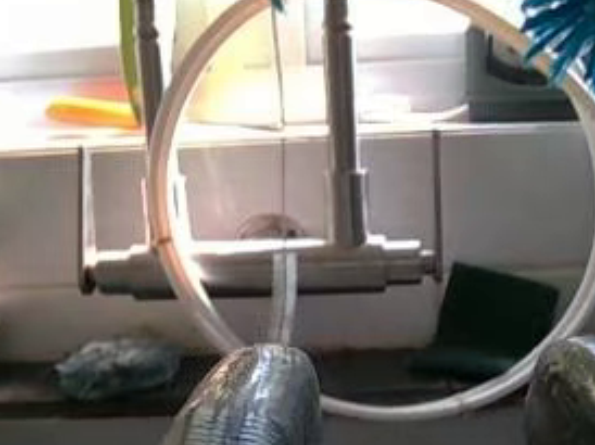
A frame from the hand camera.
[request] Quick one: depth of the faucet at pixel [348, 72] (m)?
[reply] 0.436 m from the camera.
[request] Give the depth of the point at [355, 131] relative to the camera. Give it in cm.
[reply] 43.9 cm or so.
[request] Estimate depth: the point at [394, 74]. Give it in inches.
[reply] The depth is 20.0 in.
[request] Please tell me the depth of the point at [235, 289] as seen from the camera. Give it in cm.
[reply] I'd say 44.2 cm.
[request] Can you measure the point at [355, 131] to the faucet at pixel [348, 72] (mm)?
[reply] It comes to 29 mm.
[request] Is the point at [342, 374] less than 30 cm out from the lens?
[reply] No
